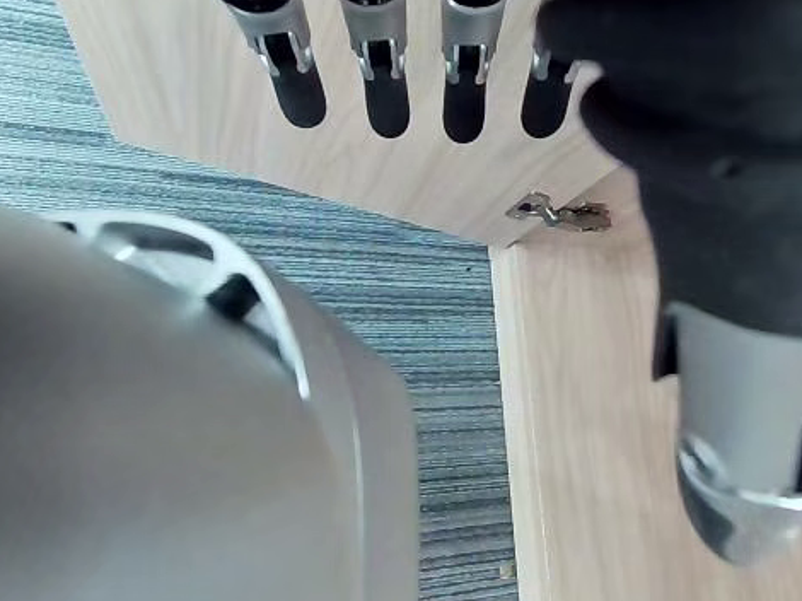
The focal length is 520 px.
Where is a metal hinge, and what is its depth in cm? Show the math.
Location: (557, 214)
Edges: (516, 204), (610, 221)
Span in pixels = sqrt((610 - 516)^2 + (221 - 204)^2) = 96 px
Real span: about 10.5 cm
Distance from the camera = focal length * real span / span in pixels = 520 * 10.5 / 96 = 56.9 cm
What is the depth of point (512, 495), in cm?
58.3
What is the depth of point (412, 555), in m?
0.106
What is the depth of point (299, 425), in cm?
8.1
